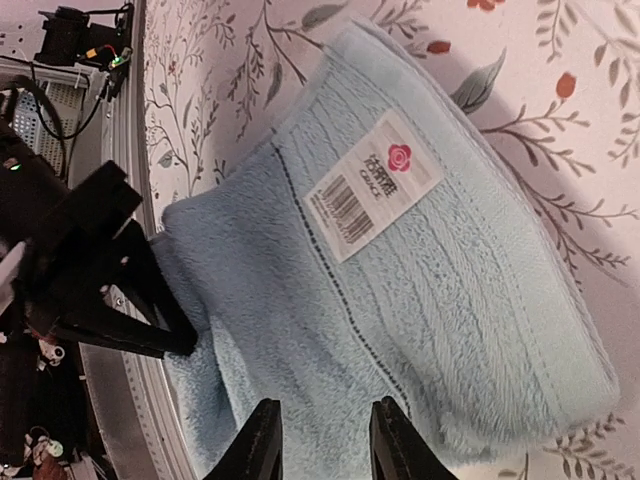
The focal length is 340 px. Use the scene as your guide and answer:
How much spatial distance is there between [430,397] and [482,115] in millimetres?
97

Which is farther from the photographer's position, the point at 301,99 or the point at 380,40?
the point at 301,99

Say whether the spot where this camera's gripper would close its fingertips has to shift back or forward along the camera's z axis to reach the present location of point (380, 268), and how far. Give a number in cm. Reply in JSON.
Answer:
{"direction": "forward", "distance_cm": 2.5}

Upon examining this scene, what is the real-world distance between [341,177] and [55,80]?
0.842m

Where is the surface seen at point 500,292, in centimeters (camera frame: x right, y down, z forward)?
(5.2, 1.6, 9.0)

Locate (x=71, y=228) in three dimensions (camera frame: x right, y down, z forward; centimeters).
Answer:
(-10.4, -0.4, 11.5)

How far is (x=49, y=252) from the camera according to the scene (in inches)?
4.19

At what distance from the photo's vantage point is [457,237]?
9.9 centimetres

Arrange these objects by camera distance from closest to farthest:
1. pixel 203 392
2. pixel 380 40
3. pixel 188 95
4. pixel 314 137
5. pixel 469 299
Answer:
pixel 469 299 → pixel 380 40 → pixel 314 137 → pixel 203 392 → pixel 188 95

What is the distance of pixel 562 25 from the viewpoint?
78 millimetres

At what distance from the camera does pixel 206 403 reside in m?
0.163

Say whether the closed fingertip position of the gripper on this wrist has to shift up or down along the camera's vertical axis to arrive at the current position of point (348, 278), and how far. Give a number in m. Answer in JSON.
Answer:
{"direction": "up", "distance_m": 0.037}

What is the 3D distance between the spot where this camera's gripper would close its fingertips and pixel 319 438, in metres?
0.052

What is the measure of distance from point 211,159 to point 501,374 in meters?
0.195

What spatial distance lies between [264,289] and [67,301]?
0.300 ft

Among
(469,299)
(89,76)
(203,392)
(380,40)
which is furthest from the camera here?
(89,76)

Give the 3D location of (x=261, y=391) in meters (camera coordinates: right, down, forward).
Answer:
(-0.027, 0.068, 0.140)

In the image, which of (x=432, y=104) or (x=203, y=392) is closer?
(x=432, y=104)

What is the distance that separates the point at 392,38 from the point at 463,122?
0.170ft

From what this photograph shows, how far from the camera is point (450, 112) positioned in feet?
0.331

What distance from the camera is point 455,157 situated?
0.321 feet

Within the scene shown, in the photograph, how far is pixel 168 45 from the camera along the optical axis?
0.926 ft

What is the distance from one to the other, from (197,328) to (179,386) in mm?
35

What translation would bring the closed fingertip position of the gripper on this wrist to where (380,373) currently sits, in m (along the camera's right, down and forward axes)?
(0.020, -0.003, 0.023)

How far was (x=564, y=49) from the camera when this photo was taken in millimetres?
79

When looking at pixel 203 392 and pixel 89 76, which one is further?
pixel 89 76

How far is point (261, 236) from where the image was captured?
153 mm
